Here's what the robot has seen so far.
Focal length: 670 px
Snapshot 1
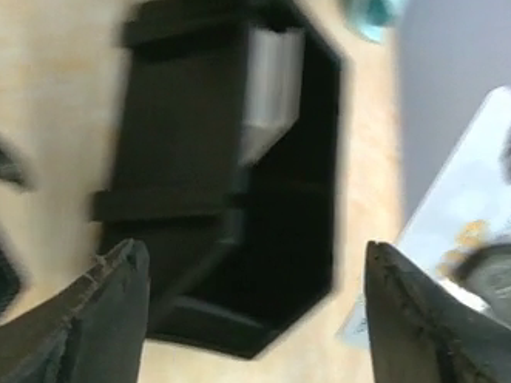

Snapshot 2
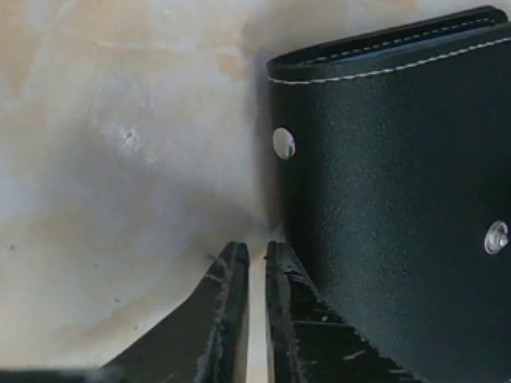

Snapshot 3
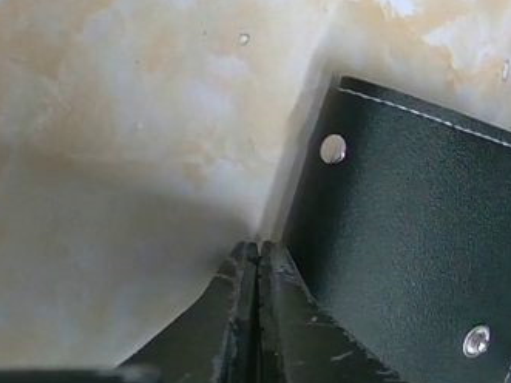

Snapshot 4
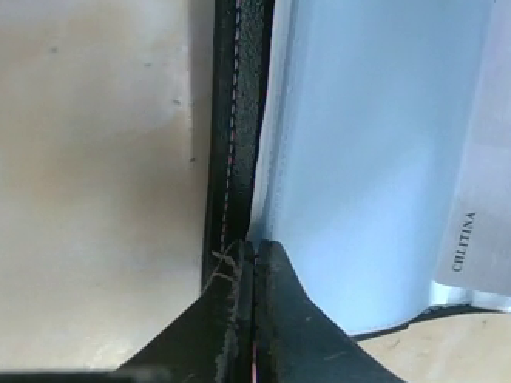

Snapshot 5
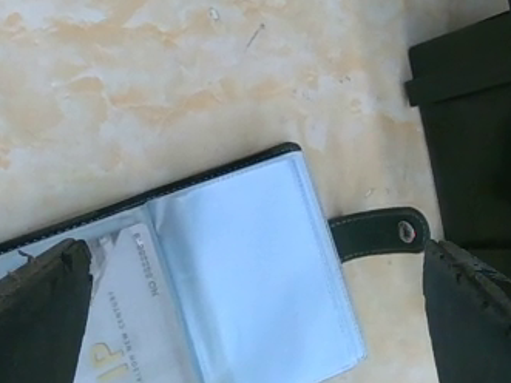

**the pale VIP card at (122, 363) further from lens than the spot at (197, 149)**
No.

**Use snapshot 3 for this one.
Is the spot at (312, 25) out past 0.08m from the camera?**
Yes.

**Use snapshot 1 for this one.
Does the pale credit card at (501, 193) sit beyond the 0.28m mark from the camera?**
No.

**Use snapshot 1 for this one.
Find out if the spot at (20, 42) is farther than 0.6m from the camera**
No.

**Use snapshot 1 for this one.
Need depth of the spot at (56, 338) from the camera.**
Estimated at 0.091m.

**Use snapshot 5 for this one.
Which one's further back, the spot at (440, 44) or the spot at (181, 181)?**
Probably the spot at (440, 44).

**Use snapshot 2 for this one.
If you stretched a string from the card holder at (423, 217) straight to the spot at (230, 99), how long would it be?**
Best guess: 0.051m.

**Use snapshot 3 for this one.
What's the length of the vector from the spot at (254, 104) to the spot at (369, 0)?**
0.040m or so.

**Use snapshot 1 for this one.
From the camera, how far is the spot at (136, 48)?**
0.334m.

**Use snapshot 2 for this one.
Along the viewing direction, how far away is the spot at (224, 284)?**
Roughly 0.117m.

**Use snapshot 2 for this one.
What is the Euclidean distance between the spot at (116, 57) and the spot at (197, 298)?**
Close to 0.049m.

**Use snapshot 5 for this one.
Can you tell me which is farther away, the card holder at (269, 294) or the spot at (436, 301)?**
I'd go with the card holder at (269, 294).

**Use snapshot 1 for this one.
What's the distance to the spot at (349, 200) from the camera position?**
Somewhere near 0.616m.

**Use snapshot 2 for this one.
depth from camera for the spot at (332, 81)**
That's 0.131m.

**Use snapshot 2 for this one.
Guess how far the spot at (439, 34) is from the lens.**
Approximately 0.153m.

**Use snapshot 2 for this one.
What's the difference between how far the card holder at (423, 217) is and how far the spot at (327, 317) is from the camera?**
Roughly 0.050m farther from the camera.

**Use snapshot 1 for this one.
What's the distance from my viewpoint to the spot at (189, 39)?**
I'd estimate 0.314m.

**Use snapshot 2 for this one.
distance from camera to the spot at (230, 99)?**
Estimated at 0.140m.

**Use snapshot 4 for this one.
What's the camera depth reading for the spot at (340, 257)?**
Estimated at 0.159m.

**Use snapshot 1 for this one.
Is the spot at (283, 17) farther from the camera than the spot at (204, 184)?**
Yes.

